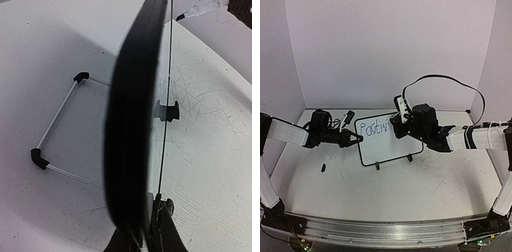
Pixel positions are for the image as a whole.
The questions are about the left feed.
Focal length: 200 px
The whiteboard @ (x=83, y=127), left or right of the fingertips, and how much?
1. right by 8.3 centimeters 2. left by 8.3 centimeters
2
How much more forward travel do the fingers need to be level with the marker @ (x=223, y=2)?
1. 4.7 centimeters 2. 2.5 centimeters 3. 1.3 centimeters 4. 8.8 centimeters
4
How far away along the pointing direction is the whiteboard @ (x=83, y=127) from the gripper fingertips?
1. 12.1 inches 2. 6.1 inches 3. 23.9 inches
2
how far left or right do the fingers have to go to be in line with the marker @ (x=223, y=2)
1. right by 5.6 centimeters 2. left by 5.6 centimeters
1
